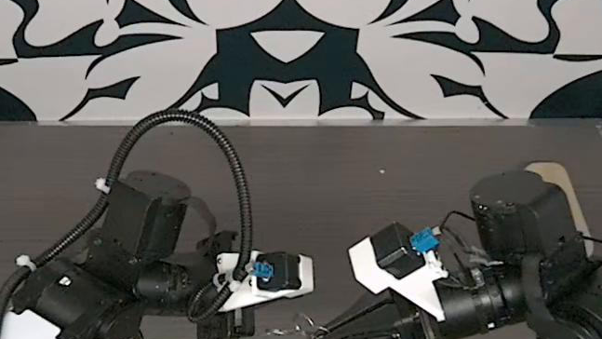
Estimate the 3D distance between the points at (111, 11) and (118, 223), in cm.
62.1
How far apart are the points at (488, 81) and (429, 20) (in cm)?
17.9
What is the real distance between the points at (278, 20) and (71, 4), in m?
0.322
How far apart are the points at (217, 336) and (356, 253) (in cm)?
17.8
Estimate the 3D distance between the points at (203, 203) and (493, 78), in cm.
78.9
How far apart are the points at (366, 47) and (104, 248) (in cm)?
71.7
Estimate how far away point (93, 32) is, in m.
1.130
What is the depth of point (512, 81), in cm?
120.7
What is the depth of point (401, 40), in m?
1.145
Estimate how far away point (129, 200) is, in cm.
56.6
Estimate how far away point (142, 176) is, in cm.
60.5
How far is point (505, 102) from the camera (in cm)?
124.8
